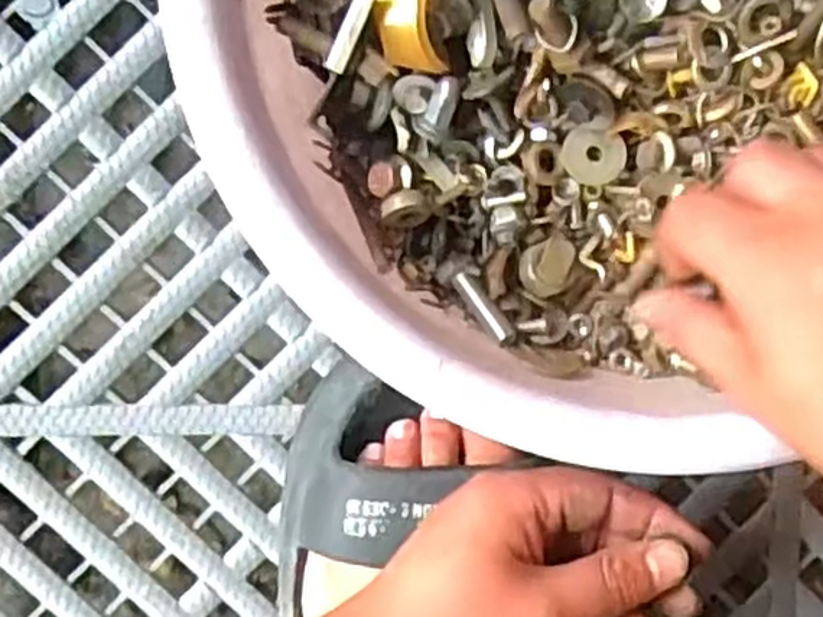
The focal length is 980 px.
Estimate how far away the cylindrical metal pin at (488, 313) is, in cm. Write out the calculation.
Opposite edges: (455, 274), (512, 344)
Real size: about 3.6 cm
Size in the image = sqrt((512 - 455)^2 + (344 - 274)^2) = 90 px
Distance = focal length * real size / size in the image = 980 * 3.6 / 90 = 39.2 cm
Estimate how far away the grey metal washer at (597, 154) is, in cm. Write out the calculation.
Opposite edges: (558, 155), (627, 155)
Real size: about 2.7 cm
Size in the image = 627 - 558 = 69 px
Distance = focal length * real size / size in the image = 980 * 2.7 / 69 = 38.3 cm
